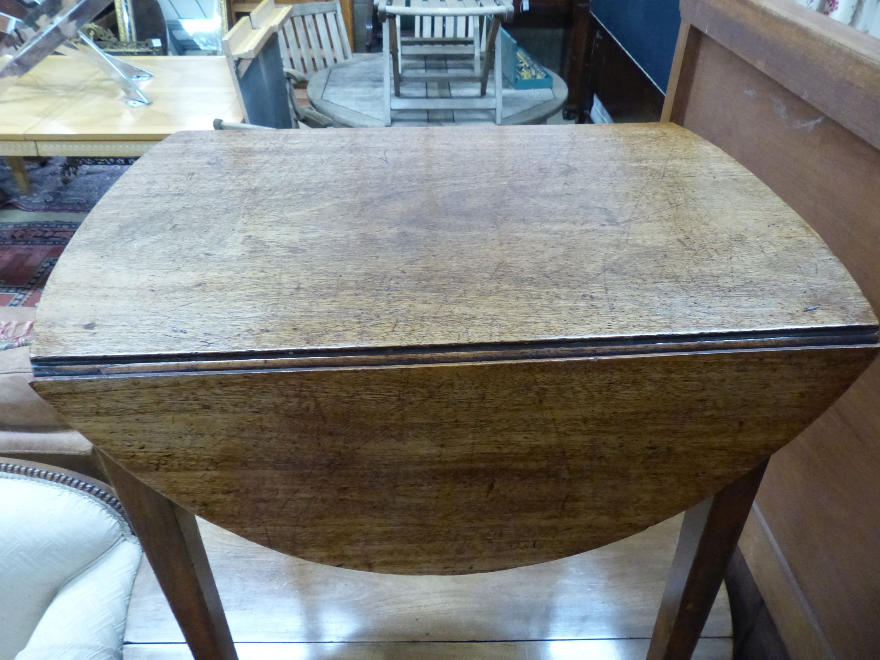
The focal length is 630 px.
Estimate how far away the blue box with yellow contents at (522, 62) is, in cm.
271.5
